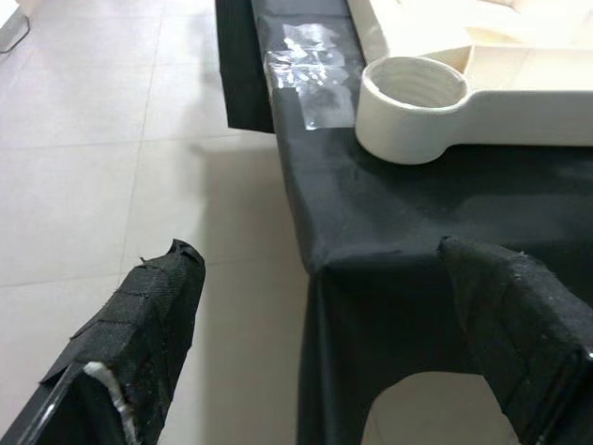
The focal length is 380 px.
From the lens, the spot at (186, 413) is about 72 cm away.
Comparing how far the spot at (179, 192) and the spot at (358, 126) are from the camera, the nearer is the spot at (358, 126).
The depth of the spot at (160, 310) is 7 cm.
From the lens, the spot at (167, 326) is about 8 cm away.
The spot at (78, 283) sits 90 cm from the camera.
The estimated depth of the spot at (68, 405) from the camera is 6 cm.
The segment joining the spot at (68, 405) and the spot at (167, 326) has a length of 2 cm.
